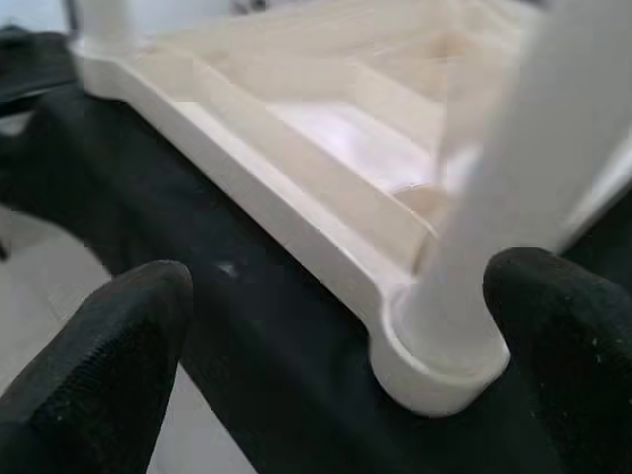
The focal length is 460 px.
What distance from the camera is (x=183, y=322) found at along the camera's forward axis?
0.304 ft

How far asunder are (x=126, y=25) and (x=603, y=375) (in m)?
0.363

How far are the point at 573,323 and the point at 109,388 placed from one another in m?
0.071

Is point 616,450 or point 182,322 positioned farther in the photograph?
point 182,322

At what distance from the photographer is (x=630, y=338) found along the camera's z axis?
0.065 metres

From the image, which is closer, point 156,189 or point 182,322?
point 182,322

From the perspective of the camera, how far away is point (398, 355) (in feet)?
0.577

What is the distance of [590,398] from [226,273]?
0.603 feet

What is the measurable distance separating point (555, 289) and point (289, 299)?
15.5 cm

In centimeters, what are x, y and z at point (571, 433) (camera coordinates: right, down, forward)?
(4.0, 3.1, 7.4)

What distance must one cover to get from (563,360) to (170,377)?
0.068 meters

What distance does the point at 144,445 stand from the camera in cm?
7.6

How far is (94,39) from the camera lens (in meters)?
0.327

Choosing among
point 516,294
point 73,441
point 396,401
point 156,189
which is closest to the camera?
point 73,441

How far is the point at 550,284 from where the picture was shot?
0.265 ft

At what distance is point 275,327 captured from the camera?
213 mm

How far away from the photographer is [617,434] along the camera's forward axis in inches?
2.56

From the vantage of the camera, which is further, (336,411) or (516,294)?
(336,411)

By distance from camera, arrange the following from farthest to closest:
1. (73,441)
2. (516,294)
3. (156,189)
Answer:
(156,189) → (516,294) → (73,441)

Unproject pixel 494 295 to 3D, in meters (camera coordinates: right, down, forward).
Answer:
(0.038, 0.013, 0.100)

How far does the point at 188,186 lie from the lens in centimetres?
28.2

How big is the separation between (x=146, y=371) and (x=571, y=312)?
2.72 inches

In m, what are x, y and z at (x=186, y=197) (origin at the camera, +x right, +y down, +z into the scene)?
(-0.077, -0.024, 0.274)
